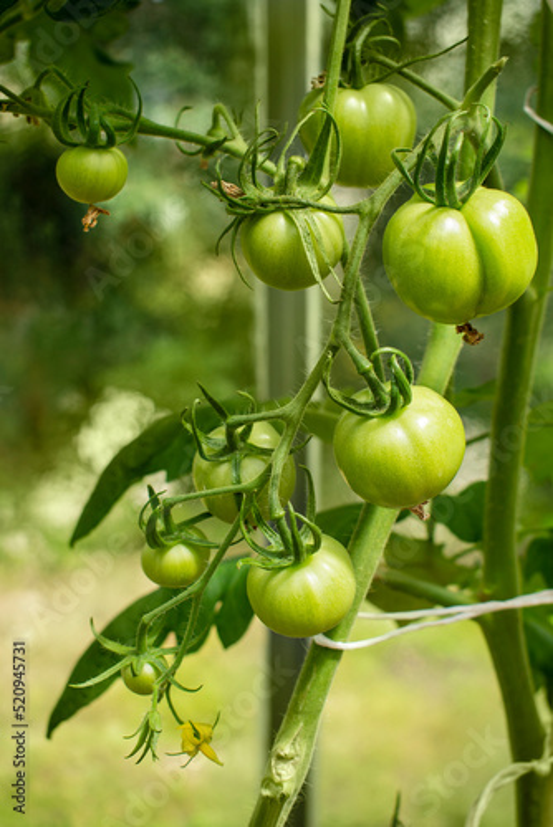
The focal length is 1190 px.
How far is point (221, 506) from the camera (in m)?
0.47
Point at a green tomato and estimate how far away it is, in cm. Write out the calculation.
Location: (461, 255)
Endpoints: (384, 267), (535, 243)
Size in the image = √((535 - 384)² + (267 - 243)²) = 153 px
Actual size ≈ 5.4 cm
Distance = focal length × actual size / size in the image = 1190 × 5.4 / 153 = 42.0 cm
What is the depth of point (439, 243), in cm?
41.6
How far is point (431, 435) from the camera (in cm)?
42.3
